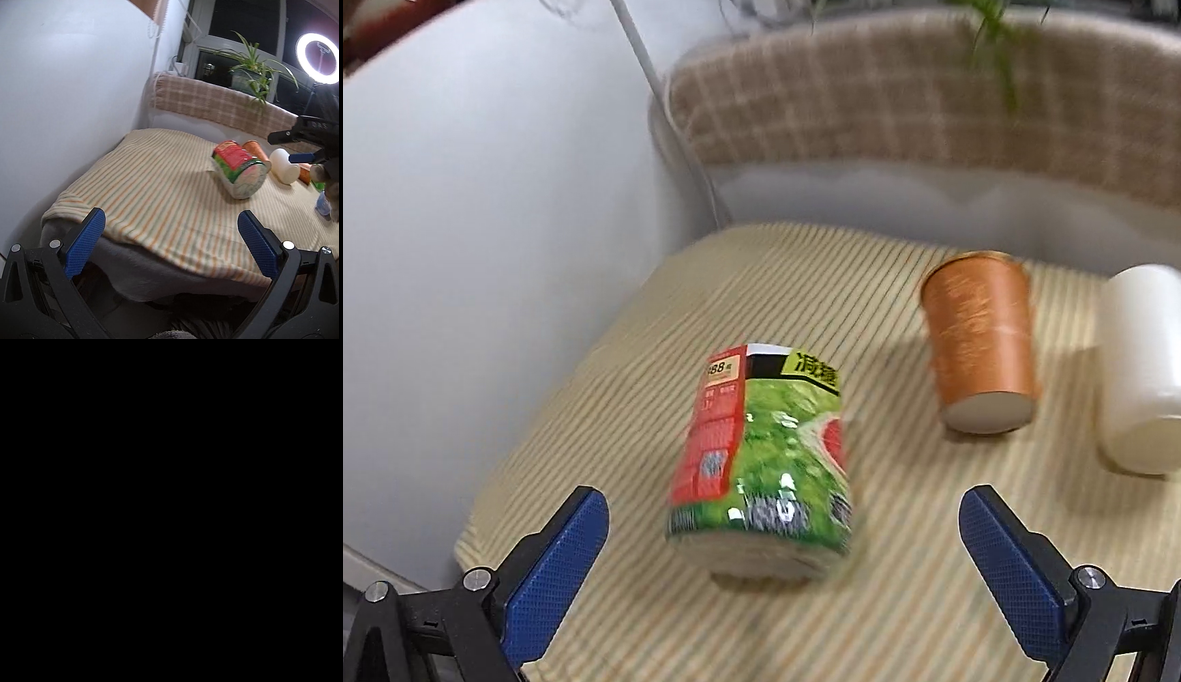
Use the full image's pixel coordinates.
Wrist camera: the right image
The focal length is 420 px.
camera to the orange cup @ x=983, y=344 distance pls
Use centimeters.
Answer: 18
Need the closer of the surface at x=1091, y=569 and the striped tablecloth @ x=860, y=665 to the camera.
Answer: surface at x=1091, y=569
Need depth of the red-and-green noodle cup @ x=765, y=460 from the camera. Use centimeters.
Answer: 15
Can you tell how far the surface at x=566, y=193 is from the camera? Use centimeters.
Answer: 39
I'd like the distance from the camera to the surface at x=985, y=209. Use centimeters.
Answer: 31
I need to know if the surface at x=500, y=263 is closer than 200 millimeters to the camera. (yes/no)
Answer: no
